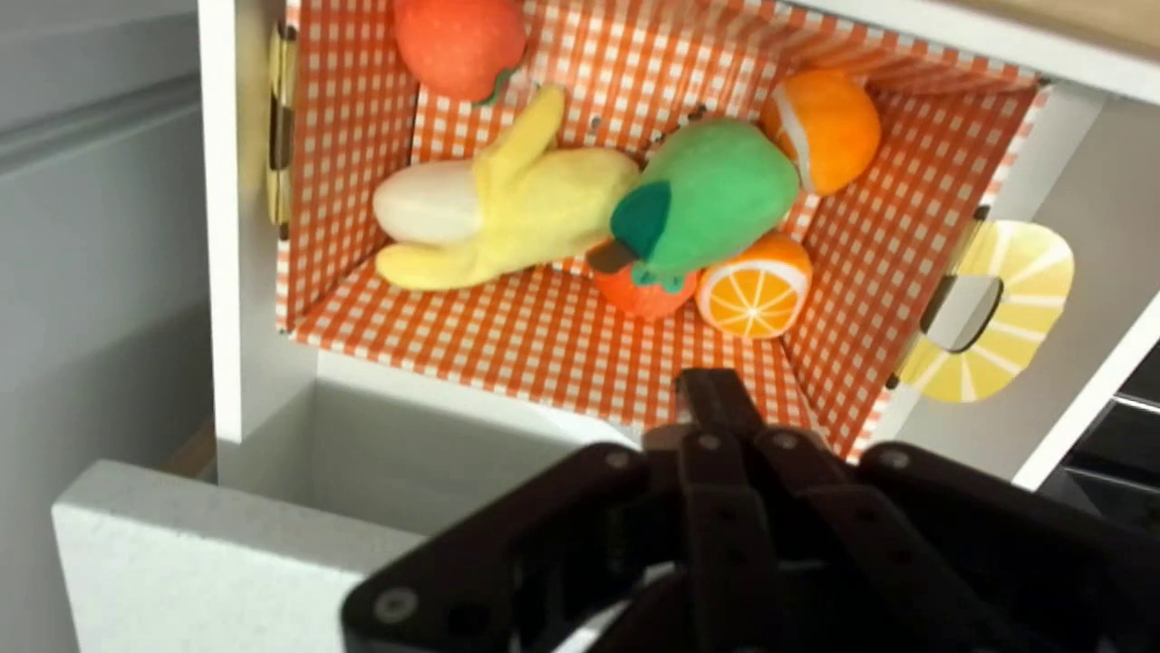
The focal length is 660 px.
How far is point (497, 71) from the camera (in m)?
0.286
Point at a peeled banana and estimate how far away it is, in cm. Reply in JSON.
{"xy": [553, 204], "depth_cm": 30.5}
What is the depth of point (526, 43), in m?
0.318
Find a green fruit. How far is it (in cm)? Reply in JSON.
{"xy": [725, 185], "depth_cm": 27.7}
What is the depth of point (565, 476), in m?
0.115
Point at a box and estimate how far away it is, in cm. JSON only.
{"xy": [544, 363], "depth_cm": 32.1}
